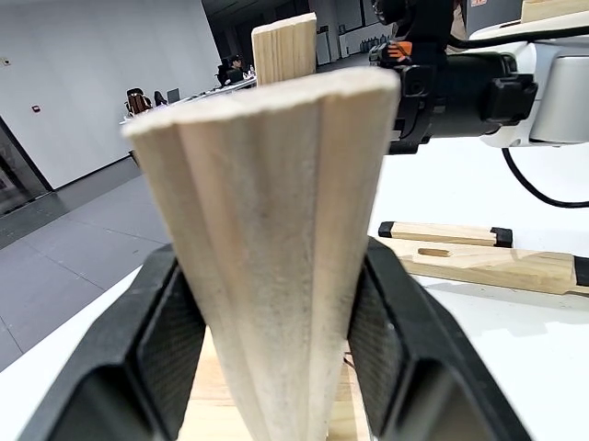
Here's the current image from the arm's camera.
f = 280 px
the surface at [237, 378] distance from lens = 84 mm
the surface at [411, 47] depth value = 152 mm
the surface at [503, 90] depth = 148 mm
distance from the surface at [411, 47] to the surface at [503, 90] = 54 mm
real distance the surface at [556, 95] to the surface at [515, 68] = 29 mm
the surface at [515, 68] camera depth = 154 mm
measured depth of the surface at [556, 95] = 157 mm
